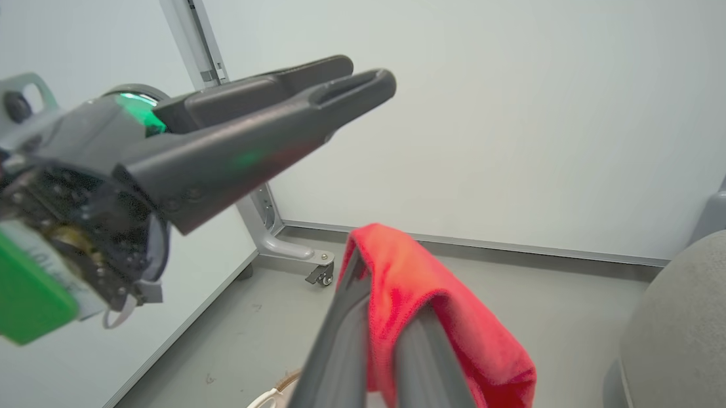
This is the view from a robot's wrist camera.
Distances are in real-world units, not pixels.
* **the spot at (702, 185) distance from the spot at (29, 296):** 0.774 m
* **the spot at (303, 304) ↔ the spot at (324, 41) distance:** 0.560 m
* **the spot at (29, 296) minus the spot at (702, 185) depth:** -0.421 m
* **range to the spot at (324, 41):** 0.610 m
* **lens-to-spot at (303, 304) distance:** 0.746 m
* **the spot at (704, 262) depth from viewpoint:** 0.304 m
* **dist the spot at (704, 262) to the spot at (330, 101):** 0.417 m
